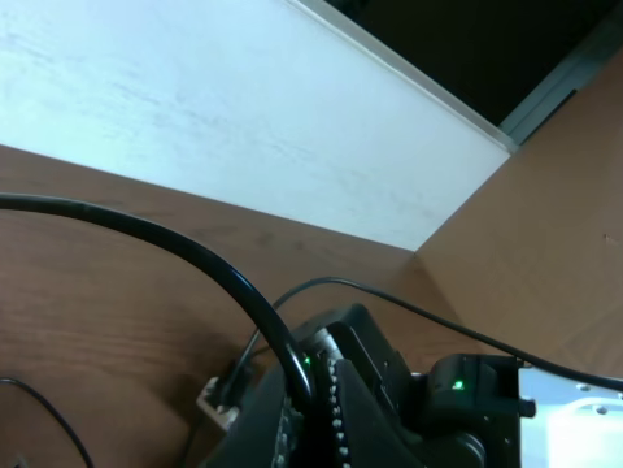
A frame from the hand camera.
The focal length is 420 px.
Along the camera's viewing axis, point <97, 172> is 0.638 m out.
As for point <160, 403> and point <104, 161>, the farther away is point <104, 161>.
Of point <492, 369> and point <583, 204>, the more distant from the viewpoint is point <583, 204>.
The distance from the camera to point <170, 363> is 0.481 m.
The range from the camera to point <138, 189> is 0.668 m.
The distance from point <97, 172> to point <170, 363> is 0.331 m.
